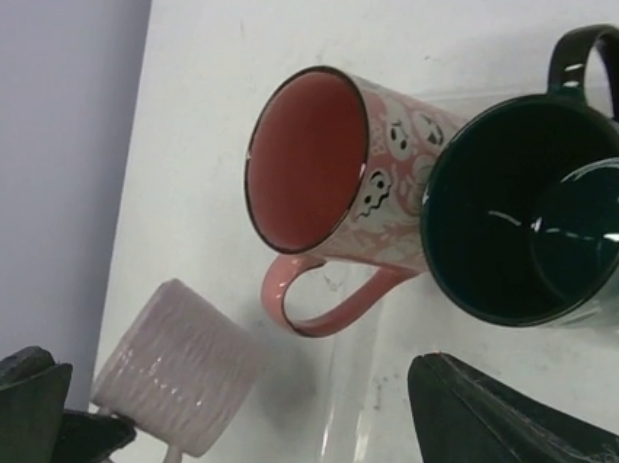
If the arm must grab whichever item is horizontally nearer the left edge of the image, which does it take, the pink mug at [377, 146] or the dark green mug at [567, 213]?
the pink mug
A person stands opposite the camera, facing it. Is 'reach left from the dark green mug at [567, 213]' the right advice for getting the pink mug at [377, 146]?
no
